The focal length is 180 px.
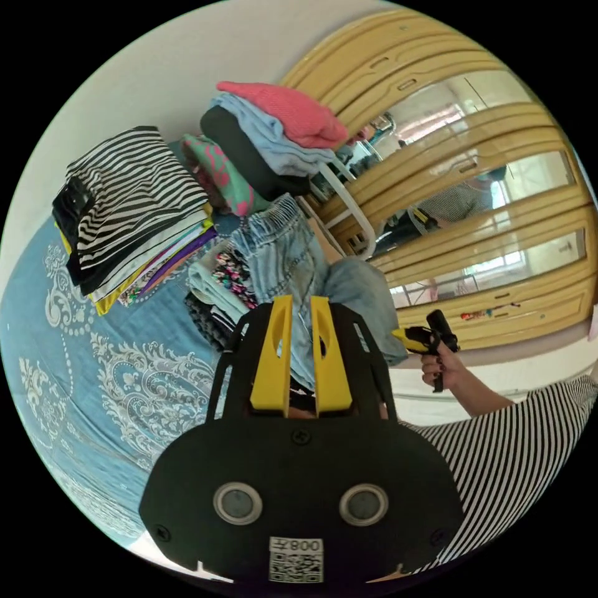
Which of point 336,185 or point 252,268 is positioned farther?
point 336,185

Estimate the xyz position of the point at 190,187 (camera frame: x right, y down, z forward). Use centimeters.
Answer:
(-23.1, -23.6, 27.1)

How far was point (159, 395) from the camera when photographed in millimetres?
350

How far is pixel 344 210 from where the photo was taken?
29.60 inches

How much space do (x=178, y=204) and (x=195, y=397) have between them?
0.502m

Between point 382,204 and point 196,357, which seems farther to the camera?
point 382,204

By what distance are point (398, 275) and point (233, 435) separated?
3.221ft

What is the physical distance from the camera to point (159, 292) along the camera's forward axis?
402 millimetres

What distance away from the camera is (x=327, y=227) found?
0.814 m

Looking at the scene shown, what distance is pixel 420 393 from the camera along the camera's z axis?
1.420m

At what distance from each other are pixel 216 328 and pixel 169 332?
6.24 inches

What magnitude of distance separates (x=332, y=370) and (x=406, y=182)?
0.809 m

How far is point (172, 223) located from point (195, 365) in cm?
38.0

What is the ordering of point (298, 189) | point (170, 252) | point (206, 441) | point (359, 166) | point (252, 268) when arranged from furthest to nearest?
point (359, 166)
point (298, 189)
point (170, 252)
point (252, 268)
point (206, 441)

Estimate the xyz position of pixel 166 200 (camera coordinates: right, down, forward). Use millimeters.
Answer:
(-282, -212, 260)

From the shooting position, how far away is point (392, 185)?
57.9cm

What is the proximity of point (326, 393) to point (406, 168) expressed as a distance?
0.814 metres

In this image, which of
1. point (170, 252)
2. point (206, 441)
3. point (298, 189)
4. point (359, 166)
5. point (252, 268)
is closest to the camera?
point (206, 441)

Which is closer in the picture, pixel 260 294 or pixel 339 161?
pixel 260 294

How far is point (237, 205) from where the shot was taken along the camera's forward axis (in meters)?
0.446

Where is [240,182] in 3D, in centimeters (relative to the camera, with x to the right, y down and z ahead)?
(-17.5, -34.5, 41.5)

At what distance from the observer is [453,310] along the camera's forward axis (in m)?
0.744

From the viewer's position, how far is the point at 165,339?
0.394m
